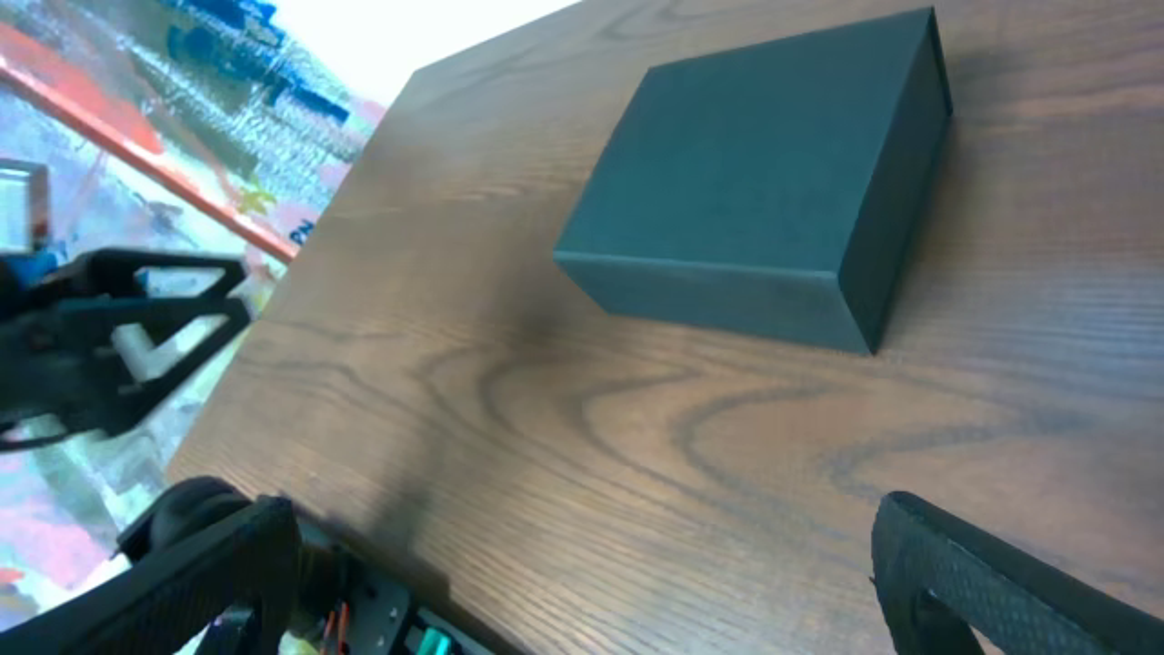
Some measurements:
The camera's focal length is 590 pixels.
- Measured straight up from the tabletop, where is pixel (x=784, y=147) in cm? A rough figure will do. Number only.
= 8
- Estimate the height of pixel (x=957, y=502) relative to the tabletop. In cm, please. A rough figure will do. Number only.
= 0
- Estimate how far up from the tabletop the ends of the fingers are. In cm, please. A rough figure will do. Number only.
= 25
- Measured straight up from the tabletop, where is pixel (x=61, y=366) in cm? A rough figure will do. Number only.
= 27
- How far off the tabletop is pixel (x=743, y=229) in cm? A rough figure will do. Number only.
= 8
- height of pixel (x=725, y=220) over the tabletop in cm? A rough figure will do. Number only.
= 8
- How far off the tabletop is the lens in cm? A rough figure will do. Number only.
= 33
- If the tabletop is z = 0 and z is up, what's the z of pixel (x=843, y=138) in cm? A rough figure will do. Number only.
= 8
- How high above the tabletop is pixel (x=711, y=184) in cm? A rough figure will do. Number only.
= 8
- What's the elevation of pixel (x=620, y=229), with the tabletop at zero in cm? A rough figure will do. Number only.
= 8
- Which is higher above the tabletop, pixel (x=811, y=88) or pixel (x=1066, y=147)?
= pixel (x=811, y=88)
